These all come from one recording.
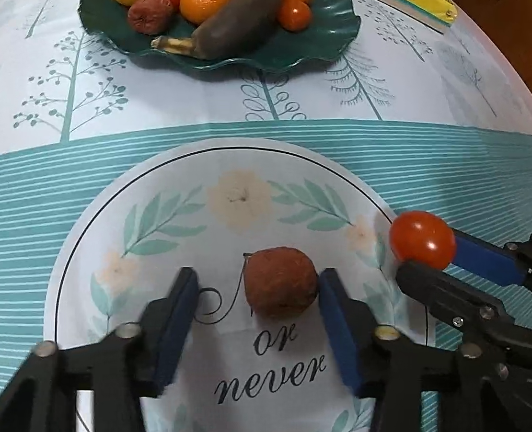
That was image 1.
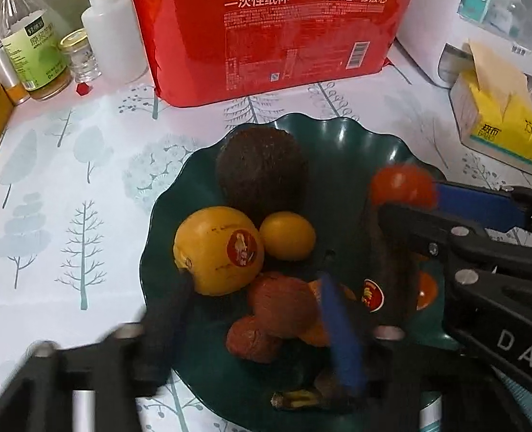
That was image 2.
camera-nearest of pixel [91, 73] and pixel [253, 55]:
Pixel [253, 55].
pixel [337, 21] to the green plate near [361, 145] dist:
12.4 cm.
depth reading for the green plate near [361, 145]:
23.9 cm.
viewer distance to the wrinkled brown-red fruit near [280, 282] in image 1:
11.0 cm.
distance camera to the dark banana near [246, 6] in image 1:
15.5 cm.
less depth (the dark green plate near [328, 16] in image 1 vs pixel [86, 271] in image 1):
Pixel [86, 271] in image 1.
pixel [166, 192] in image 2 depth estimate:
19.8 cm.
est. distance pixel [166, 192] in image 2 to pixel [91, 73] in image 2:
25.8 cm.
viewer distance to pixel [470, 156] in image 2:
26.5 cm.
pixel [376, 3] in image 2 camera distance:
21.6 cm.
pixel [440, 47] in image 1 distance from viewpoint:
28.6 cm.
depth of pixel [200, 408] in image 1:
10.7 cm.
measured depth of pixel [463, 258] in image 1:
13.0 cm.
